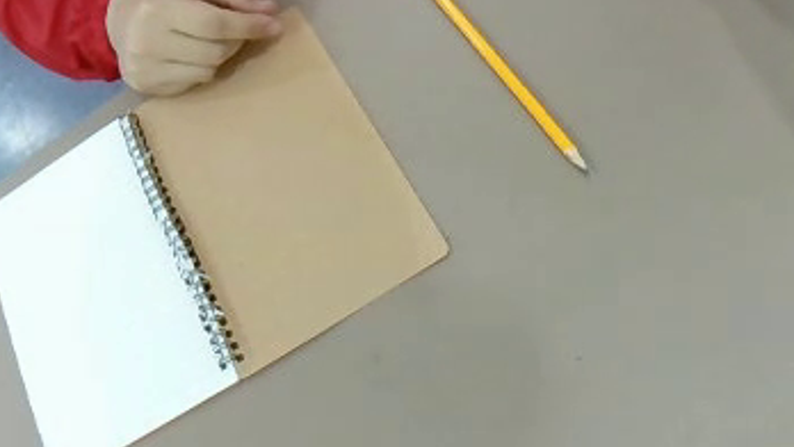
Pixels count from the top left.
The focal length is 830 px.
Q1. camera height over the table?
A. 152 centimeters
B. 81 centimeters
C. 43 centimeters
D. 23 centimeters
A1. C

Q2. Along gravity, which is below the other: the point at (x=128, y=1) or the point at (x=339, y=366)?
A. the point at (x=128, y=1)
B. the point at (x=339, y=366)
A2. B

